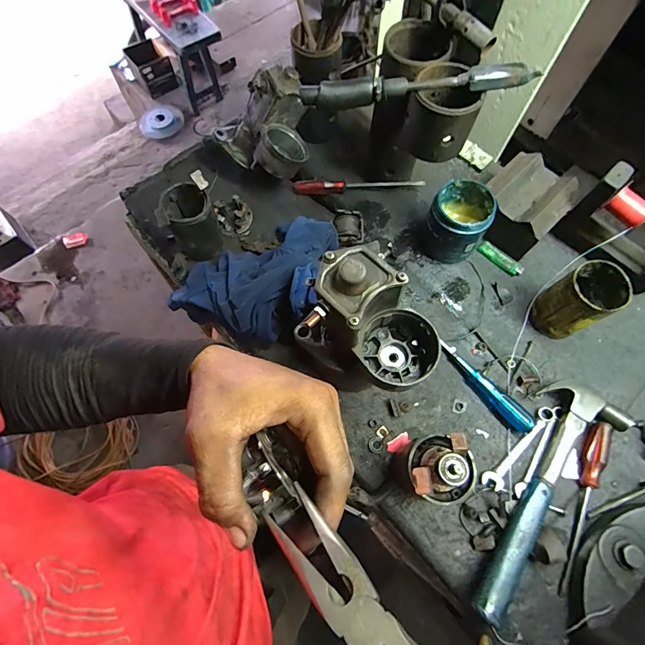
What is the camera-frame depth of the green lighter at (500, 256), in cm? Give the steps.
Opposite edges: (479, 245), (521, 274)
Actual size across the line of sight ≈ 8.6 cm
Size in pixels = √((521 − 479)² + (274 − 245)²) = 51 px
Focal length ≈ 370 px
Distance = focal length × actual size ÷ size in pixels = 370 × 8.6 ÷ 51 = 62.4 cm
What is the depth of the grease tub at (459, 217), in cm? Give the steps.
Opposite edges: (473, 181), (441, 263)
Actual size across the line of sight ≈ 14.1 cm
Size in pixels = √((473 − 441)² + (263 − 181)²) = 88 px
Distance = focal length × actual size ÷ size in pixels = 370 × 14.1 ÷ 88 = 59.3 cm
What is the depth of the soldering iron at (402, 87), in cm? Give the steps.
Opposite edges: (300, 99), (542, 75)
Actual size across the line of sight ≈ 29.3 cm
Size in pixels = √((542 − 300)² + (99 − 75)²) = 243 px
Distance = focal length × actual size ÷ size in pixels = 370 × 29.3 ÷ 243 = 44.6 cm
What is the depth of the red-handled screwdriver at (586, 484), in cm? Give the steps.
Opposite edges: (599, 421), (561, 596)
Actual size across the line of sight ≈ 23.4 cm
Size in pixels = √((599 − 561)² + (596 − 421)²) = 179 px
Distance = focal length × actual size ÷ size in pixels = 370 × 23.4 ÷ 179 = 48.4 cm
